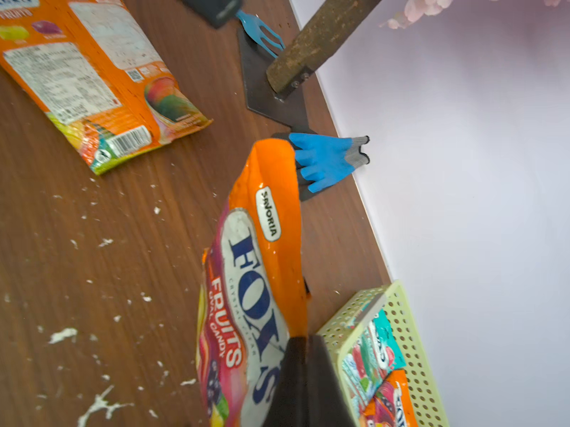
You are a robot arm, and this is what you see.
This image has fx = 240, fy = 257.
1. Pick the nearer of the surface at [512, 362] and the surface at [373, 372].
The surface at [373, 372]
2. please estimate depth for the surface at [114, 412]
Approximately 7.8 inches
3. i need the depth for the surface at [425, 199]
Approximately 19.1 inches
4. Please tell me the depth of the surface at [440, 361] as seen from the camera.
Approximately 20.7 inches
